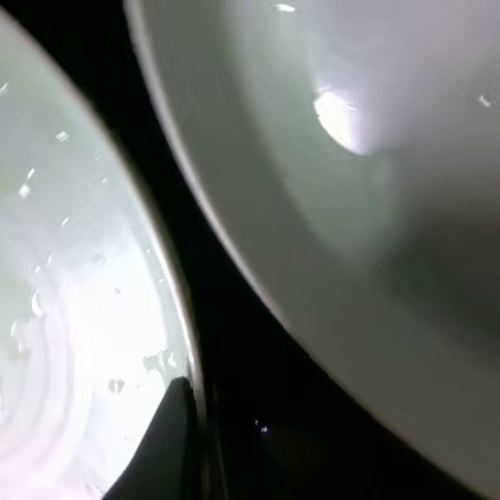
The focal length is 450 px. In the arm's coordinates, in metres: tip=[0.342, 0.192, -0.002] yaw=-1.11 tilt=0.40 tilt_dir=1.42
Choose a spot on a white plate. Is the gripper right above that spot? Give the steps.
White plate: at (417, 181)
Spot straight below the gripper: (199, 397)
Gap right in the image ≈ 0.040 m
Gap up in the image ≈ 0.048 m
Image right, in the arm's axes = (cos(yaw), sin(yaw)) = (cos(-1.11), sin(-1.11)) = (0.445, -0.896)
Image up, in the arm's axes = (-sin(yaw), cos(yaw)) = (0.896, 0.445)
Move = gap right × image right + gap up × image up = 0.040 × (0.445, -0.896) + 0.048 × (0.896, 0.445) = (0.061, -0.014) m
Target = tip + move = (0.342, 0.192) + (0.061, -0.014) = (0.403, 0.178) m
Length of the move = √(0.061² + (-0.014)²) = 0.063 m
Lined up (within 0.02 m)? 0.063 ≥ 0.02, so no
